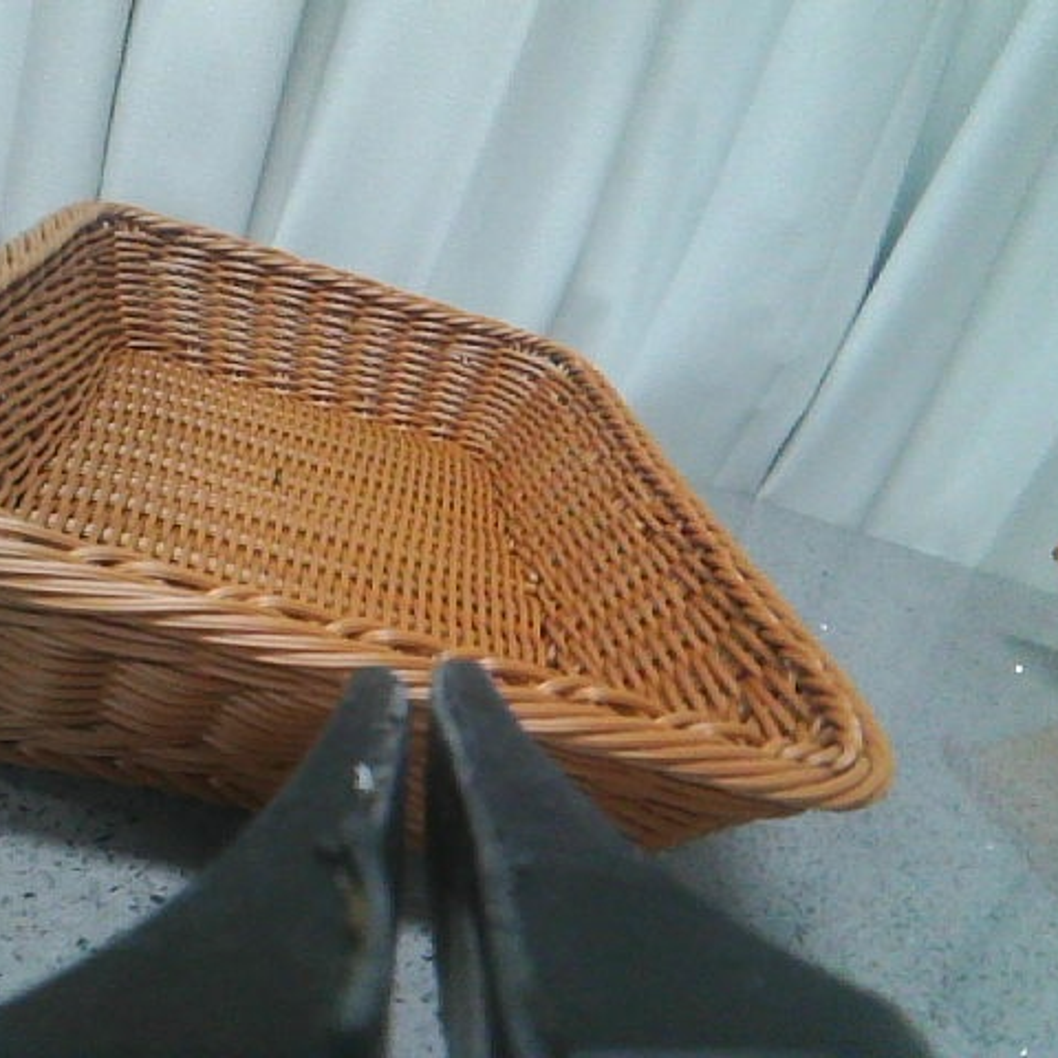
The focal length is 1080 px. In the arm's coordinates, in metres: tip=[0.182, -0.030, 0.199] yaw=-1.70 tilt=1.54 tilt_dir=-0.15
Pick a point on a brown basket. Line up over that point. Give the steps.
Brown basket: pixel (153, 474)
Going straight down, the gripper lands: below the picture
Error right in the picture ~ -0.054 m
Error up in the picture ~ 0.238 m
Picture right, in the arm's axes = (cos(yaw), sin(yaw)) = (cos(-1.70), sin(-1.70)) = (-0.129, -0.992)
Picture up, in the arm's axes = (-sin(yaw), cos(yaw)) = (0.992, -0.129)
Move = error right * picture right + error up * picture up = -0.054 * (-0.129, -0.992) + 0.238 * (0.992, -0.129) = (0.243, 0.023) m
New position = tip + move = (0.182, -0.030) + (0.243, 0.023) = (0.425, -0.007) m
Distance to move = sqrt(0.243**2 + 0.023**2) = 0.244 m
Lined up before the move (within 0.02 m)? 0.244 >= 0.02, so no
